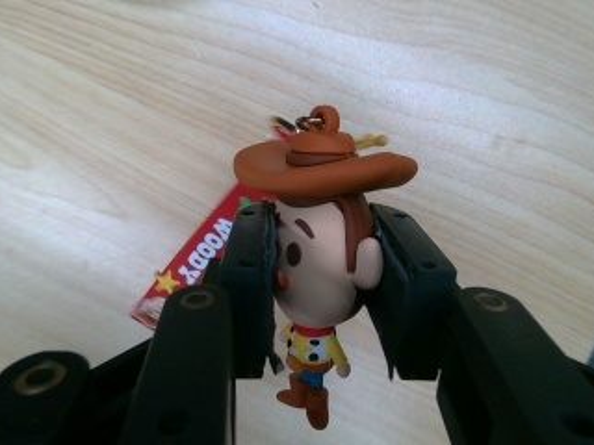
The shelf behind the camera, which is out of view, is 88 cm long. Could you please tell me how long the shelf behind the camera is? The shelf is 88 cm long.
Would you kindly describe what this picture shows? A black two-fingered gripper is holding a small cowboy figurine with a brown hat above a light wood-grain surface, with a red tag behind it.
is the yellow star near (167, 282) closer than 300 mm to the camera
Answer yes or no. yes
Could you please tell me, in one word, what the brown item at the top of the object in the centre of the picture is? Hat
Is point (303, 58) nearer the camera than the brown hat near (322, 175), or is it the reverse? the brown hat near (322, 175)
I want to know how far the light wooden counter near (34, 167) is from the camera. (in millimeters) 180 mm
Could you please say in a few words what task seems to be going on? Gripping a small toy figurine
